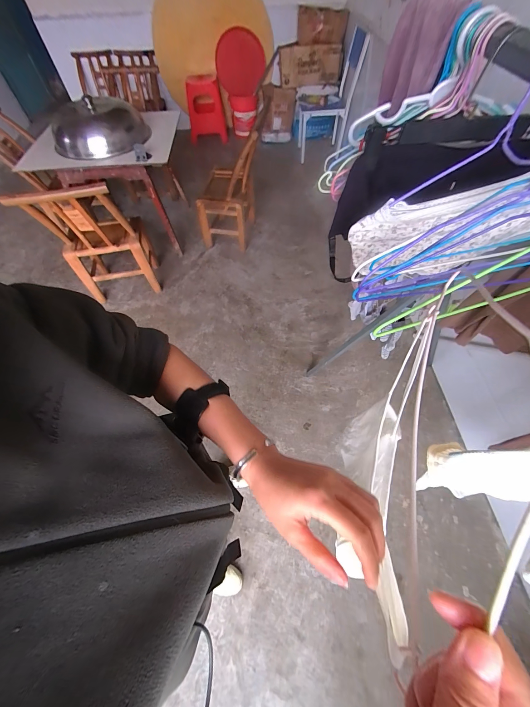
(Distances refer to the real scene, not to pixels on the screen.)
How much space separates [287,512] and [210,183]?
1843 millimetres

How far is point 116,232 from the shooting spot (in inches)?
52.84

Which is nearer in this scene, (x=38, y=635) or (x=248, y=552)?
(x=38, y=635)

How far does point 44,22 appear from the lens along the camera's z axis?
1.51 m

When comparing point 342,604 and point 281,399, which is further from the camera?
point 281,399

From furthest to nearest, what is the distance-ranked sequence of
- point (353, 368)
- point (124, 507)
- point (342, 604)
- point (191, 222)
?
1. point (191, 222)
2. point (353, 368)
3. point (342, 604)
4. point (124, 507)

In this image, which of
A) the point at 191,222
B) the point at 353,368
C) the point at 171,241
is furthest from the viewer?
the point at 191,222

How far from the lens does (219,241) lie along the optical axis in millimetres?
1767

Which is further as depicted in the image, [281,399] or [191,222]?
[191,222]

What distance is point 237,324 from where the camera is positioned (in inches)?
60.58

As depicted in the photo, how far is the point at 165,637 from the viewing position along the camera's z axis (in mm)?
176

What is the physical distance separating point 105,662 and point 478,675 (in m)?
0.19

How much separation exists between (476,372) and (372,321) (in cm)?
58.1

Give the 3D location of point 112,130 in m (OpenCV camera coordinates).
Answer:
(-0.688, -1.009, 1.226)

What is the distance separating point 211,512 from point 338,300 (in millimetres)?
1549

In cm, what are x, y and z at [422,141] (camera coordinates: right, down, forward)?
(25.6, -34.5, 44.2)

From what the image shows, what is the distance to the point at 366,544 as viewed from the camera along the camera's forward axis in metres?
0.21

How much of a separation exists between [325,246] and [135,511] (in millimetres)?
1886

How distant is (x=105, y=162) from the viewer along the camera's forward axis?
1.26 metres

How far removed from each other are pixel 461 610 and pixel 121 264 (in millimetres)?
2013

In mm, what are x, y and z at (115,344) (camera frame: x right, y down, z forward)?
(-153, -10, 278)

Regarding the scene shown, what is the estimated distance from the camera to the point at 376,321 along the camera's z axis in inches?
43.07

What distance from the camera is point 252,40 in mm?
1429
